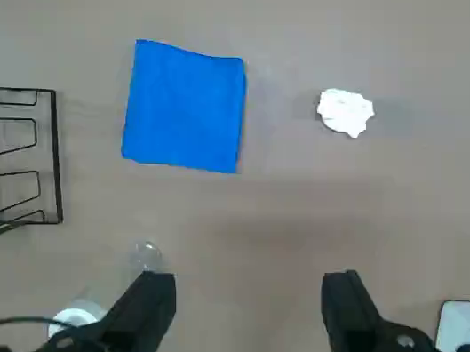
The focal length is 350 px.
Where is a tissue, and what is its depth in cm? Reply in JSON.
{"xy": [346, 113], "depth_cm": 54.7}
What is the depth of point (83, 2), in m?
0.538
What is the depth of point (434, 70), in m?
0.560
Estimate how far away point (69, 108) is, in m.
0.562
